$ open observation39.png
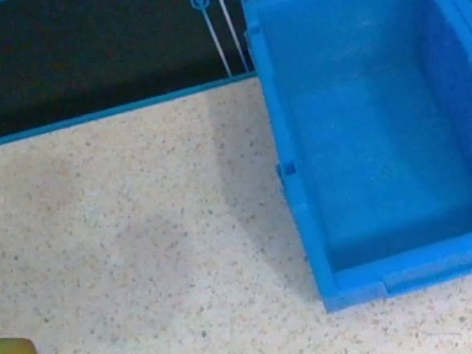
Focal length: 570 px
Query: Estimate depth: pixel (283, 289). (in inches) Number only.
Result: 17.1
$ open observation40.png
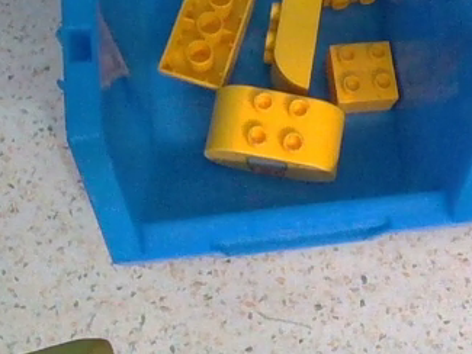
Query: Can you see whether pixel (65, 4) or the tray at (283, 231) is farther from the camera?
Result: tray at (283, 231)
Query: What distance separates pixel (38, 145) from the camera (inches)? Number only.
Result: 11.7
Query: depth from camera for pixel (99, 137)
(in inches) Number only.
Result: 7.2
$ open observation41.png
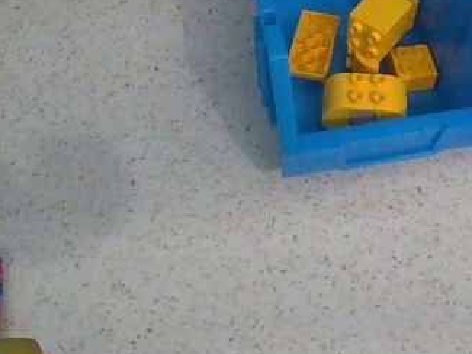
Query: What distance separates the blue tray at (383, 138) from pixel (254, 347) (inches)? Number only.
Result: 6.3
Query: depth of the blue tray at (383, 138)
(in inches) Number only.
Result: 14.5
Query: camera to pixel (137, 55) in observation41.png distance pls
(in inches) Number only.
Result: 19.1
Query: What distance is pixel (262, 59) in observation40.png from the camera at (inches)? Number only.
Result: 11.8
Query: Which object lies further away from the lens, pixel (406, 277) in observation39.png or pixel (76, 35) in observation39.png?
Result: pixel (76, 35) in observation39.png
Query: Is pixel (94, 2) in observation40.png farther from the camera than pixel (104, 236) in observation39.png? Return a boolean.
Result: false
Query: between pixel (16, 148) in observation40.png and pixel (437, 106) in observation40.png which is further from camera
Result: pixel (16, 148) in observation40.png
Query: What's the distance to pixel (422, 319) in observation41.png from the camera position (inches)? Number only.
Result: 14.3
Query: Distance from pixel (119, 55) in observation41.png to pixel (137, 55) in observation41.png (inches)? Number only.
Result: 0.6
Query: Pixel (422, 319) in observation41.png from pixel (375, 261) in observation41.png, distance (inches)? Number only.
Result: 1.9
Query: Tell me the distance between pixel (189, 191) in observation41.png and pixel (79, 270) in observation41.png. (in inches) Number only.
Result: 3.6
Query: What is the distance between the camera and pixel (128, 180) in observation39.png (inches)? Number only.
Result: 21.2
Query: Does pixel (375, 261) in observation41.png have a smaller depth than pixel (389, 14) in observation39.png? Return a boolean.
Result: true
